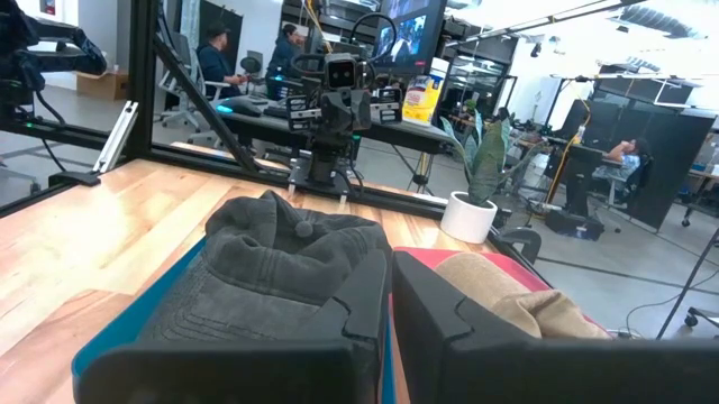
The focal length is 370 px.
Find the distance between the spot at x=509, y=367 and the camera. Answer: The spot at x=509, y=367 lies at roughly 0.041 meters from the camera.
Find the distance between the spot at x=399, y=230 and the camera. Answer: The spot at x=399, y=230 lies at roughly 0.680 meters from the camera.
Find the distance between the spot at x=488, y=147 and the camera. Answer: The spot at x=488, y=147 lies at roughly 0.638 meters from the camera.
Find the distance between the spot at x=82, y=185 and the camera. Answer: The spot at x=82, y=185 lies at roughly 0.542 meters from the camera.
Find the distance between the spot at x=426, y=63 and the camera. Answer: The spot at x=426, y=63 lies at roughly 1.007 meters from the camera.
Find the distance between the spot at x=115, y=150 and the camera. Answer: The spot at x=115, y=150 lies at roughly 0.628 meters from the camera.
